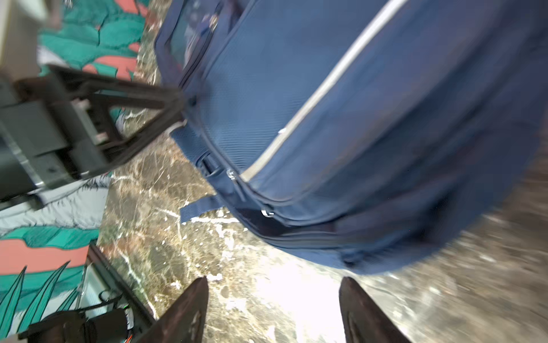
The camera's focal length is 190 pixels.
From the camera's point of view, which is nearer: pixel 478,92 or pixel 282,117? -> Pixel 478,92
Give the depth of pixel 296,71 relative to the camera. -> Approx. 16.3 cm
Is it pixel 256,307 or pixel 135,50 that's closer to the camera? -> Pixel 256,307
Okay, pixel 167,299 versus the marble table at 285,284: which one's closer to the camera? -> The marble table at 285,284
